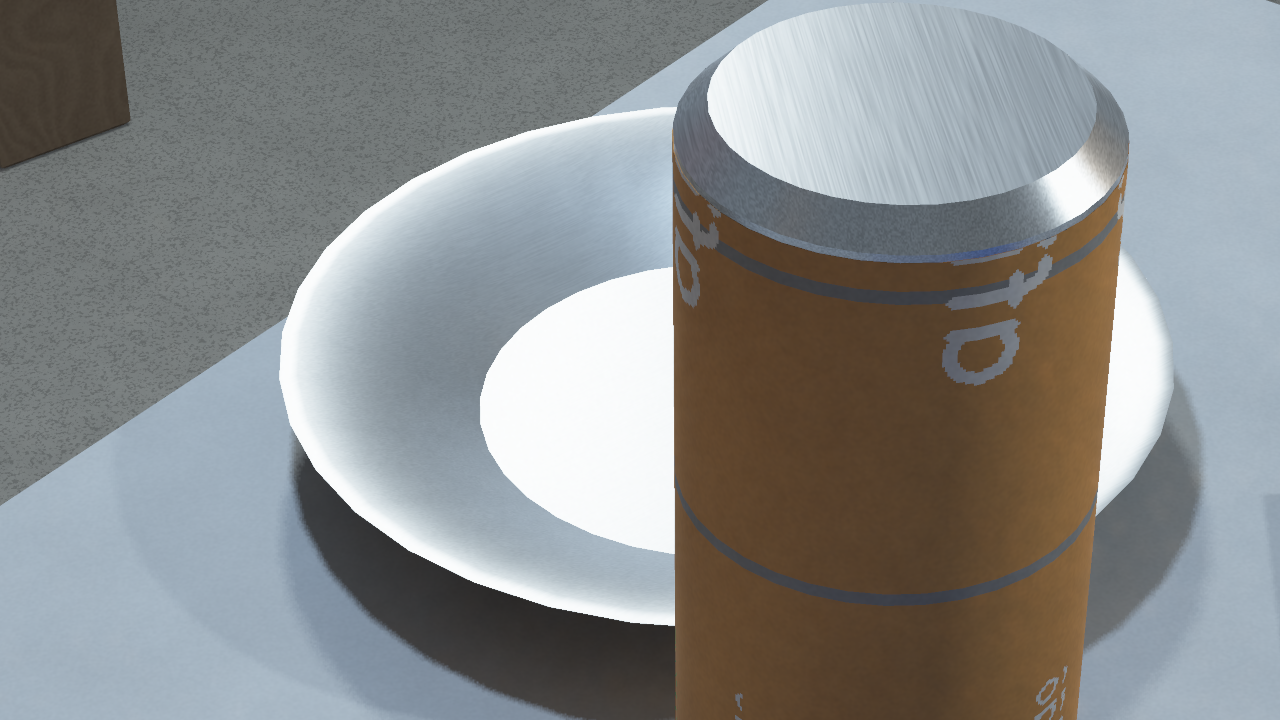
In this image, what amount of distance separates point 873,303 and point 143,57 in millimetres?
2011

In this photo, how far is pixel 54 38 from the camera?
2.17m

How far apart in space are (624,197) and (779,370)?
0.22m

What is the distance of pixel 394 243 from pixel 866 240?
0.721ft

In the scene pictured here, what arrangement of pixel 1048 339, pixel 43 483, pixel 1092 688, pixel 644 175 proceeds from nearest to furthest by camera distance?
pixel 1048 339
pixel 1092 688
pixel 43 483
pixel 644 175

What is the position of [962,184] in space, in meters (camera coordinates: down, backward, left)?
(-0.019, -0.356, -0.036)

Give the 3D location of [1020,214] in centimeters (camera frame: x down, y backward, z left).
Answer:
(-1.6, -35.4, -4.2)

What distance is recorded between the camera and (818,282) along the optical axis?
356 mm

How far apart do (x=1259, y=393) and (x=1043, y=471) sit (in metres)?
0.18

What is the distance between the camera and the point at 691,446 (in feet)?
1.27

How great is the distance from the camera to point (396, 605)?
0.51 m

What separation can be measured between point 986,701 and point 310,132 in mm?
1870

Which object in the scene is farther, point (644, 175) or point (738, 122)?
point (644, 175)

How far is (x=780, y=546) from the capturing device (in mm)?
381

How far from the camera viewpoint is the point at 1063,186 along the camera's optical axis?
0.36 m

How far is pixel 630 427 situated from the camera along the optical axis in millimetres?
536

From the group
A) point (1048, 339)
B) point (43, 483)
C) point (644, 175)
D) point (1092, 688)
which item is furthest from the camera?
point (644, 175)

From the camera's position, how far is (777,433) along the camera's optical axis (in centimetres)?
37.1

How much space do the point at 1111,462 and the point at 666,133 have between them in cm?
12.2

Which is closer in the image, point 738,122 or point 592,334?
point 738,122

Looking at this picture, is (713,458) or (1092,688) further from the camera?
(1092,688)

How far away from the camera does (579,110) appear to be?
2.25 m

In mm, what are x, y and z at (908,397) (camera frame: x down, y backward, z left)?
(4, -363, -30)
